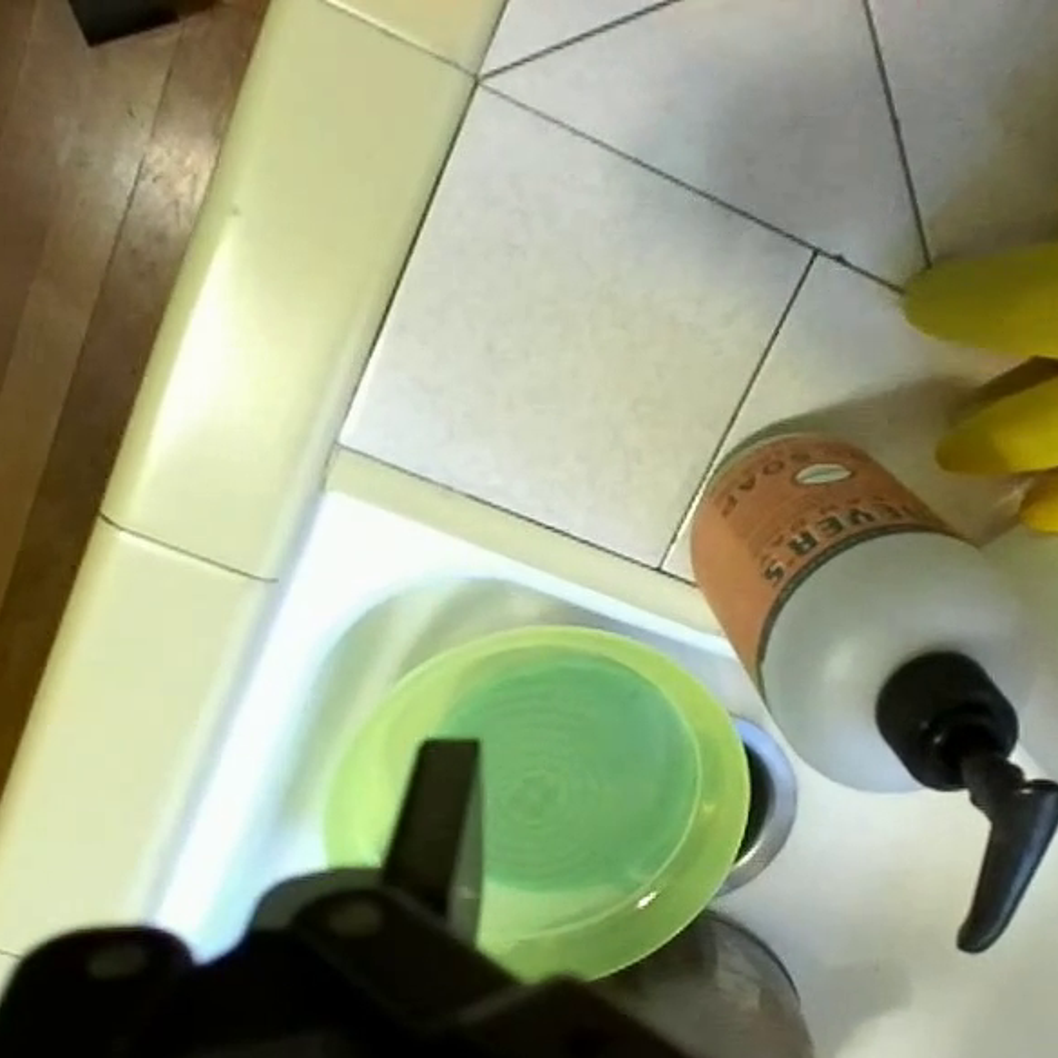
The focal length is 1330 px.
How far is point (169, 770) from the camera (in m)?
0.419
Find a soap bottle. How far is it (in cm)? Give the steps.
Position in the image: (863, 604)
Edge pixels: (797, 754), (1003, 580)
Span in pixels = √((1003 − 797)² + (754 − 580)²) = 270 px
True span ≈ 6.3 cm
Depth = focal length × true span / span in pixels = 1330 × 6.3 / 270 = 31.0 cm
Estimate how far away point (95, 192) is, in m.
1.166
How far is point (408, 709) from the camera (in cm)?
55.7
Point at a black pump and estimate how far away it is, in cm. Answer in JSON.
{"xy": [942, 709], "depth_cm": 29.0}
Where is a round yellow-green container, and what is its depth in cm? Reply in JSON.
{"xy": [613, 758], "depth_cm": 58.6}
